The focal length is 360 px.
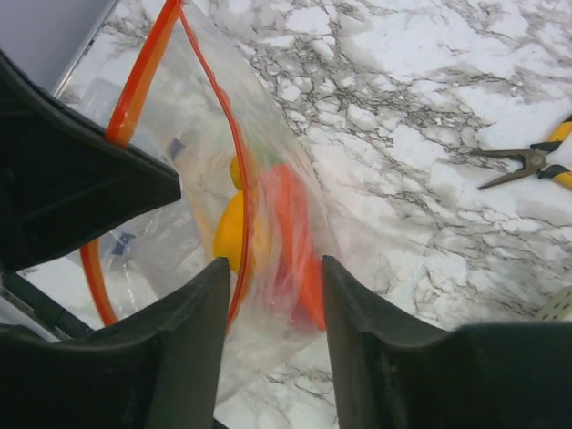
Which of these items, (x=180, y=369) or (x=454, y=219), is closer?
(x=180, y=369)

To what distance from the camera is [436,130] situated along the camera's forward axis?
390 mm

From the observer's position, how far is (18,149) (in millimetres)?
134

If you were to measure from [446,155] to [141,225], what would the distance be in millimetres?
353

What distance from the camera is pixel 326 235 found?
1.249 feet

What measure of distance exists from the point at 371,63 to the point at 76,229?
370 millimetres

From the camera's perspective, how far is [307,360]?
0.369 metres

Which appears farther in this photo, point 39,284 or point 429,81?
point 39,284

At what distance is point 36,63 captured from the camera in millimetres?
496

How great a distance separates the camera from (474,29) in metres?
0.404

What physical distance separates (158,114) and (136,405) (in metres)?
0.441

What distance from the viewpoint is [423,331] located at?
0.071m

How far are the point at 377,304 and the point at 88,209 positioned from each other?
13.8 cm

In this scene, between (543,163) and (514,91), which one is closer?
(543,163)

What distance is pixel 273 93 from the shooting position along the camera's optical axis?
1.420 ft

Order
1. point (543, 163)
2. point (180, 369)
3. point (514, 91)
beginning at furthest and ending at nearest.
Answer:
1. point (514, 91)
2. point (543, 163)
3. point (180, 369)

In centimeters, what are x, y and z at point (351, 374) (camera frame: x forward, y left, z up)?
(8.1, -1.5, -3.7)

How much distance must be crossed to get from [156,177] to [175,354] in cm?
12.4

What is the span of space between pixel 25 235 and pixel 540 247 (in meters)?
0.414

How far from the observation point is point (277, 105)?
42.9cm

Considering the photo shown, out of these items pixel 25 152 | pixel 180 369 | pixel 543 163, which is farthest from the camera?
pixel 543 163

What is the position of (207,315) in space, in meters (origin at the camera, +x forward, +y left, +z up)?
(0.107, 0.024, -0.030)

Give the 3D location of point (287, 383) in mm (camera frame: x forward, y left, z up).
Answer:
(368, -1, -176)
